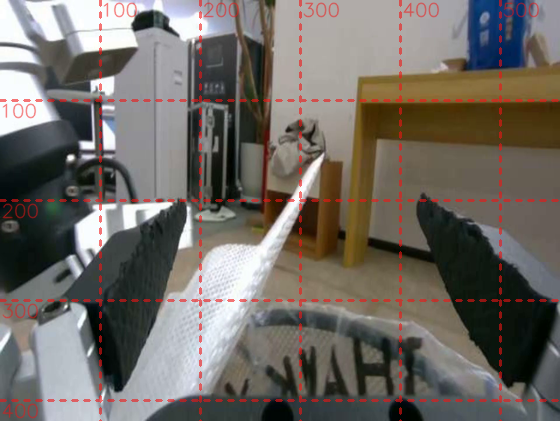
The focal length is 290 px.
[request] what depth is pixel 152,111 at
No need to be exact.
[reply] Approximately 2.1 metres.
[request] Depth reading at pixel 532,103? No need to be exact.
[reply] That's 1.2 metres.
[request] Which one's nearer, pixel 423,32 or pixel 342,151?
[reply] Pretty sure it's pixel 423,32.
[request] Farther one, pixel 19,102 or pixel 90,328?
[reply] That would be pixel 19,102.
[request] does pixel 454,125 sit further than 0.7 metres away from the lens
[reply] yes
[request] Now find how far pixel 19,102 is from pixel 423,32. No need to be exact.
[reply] I get 2.0 metres.
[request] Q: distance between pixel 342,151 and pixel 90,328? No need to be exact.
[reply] Roughly 2.0 metres in a straight line.
